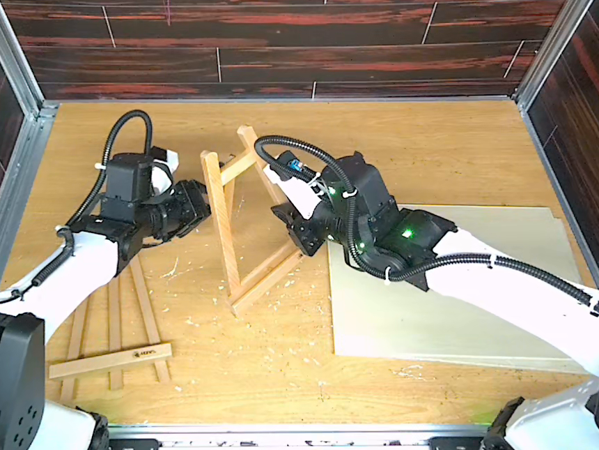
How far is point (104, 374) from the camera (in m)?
0.83
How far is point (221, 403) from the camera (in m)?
0.81
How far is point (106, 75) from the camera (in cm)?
118.4
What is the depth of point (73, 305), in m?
0.55
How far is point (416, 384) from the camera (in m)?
0.83
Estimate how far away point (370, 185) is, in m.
0.59
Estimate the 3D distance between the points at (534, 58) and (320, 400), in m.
0.87
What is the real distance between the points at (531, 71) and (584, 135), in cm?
20.3
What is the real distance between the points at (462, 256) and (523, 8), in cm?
73.7
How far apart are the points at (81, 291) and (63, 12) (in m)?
0.66
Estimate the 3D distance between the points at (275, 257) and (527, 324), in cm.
38.0
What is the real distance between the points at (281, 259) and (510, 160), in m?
0.63
